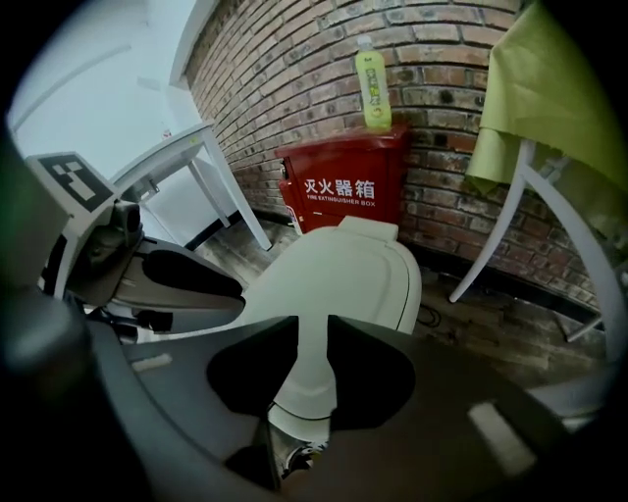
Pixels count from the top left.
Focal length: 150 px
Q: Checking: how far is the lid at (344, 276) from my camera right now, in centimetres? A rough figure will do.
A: ~19 cm
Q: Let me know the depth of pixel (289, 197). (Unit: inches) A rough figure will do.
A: ~23 in
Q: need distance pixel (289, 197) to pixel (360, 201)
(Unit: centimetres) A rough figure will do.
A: ~32 cm
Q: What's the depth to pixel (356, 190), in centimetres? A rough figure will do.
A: ~35 cm
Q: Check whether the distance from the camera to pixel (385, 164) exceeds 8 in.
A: yes
